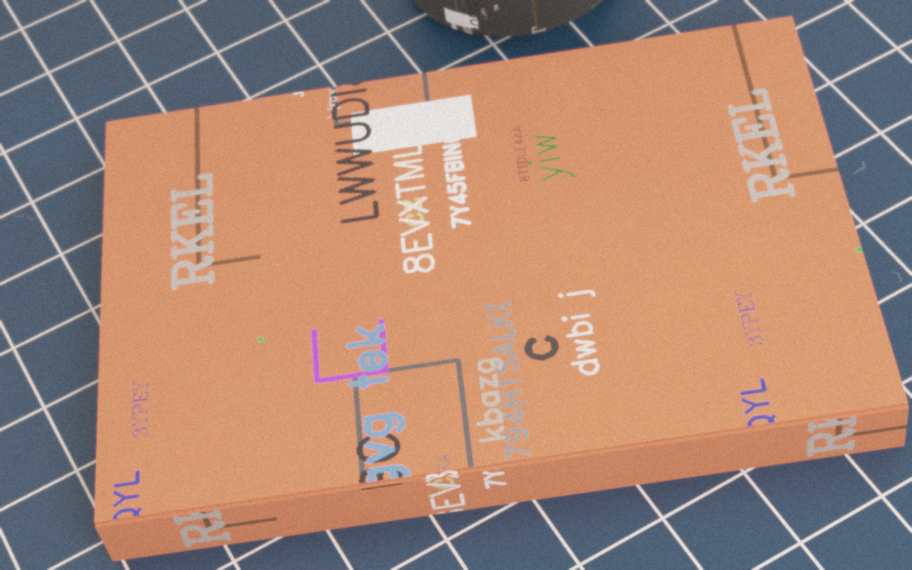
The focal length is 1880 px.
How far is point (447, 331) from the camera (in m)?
0.521
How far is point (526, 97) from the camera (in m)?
0.572
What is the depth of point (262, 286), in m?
0.539
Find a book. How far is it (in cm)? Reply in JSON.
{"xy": [479, 292], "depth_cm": 52.8}
